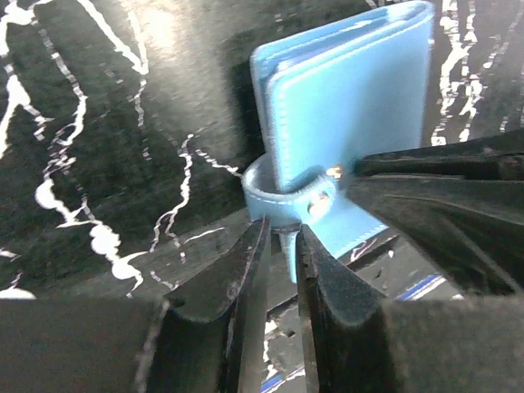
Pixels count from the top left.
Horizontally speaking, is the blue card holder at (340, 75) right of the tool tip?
yes
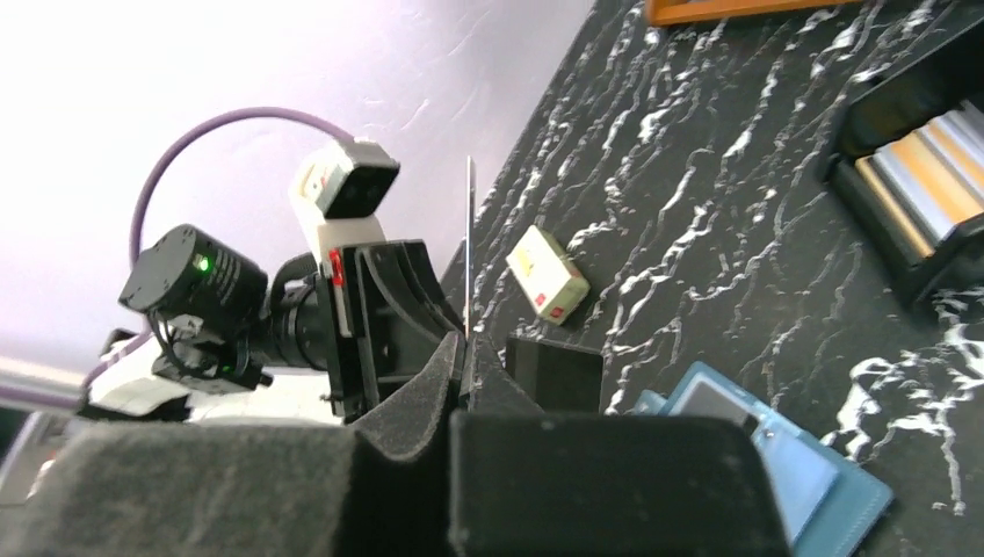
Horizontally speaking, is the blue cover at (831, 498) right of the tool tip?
yes
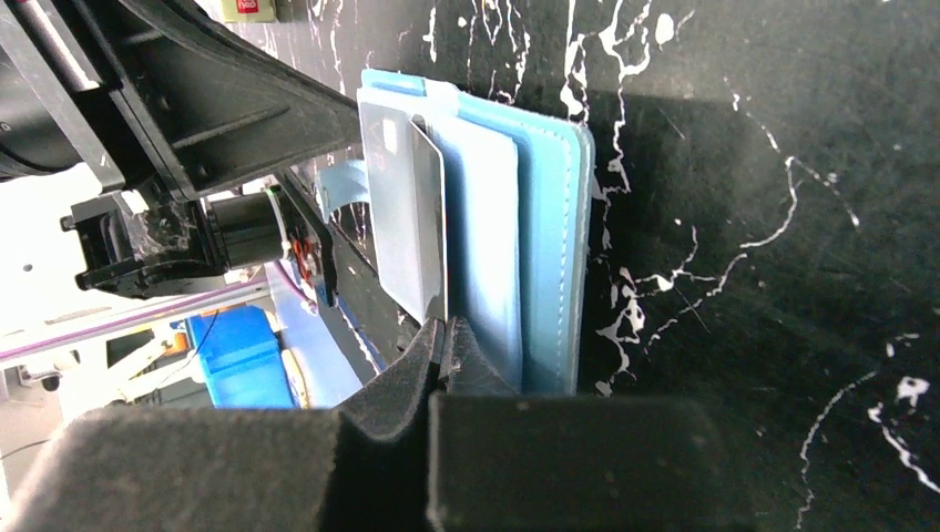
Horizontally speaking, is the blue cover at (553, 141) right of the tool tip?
yes
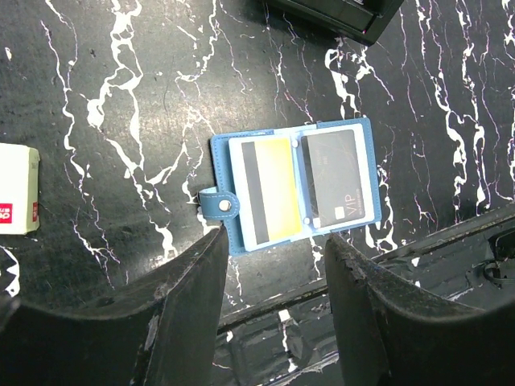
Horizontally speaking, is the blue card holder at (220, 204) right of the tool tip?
no
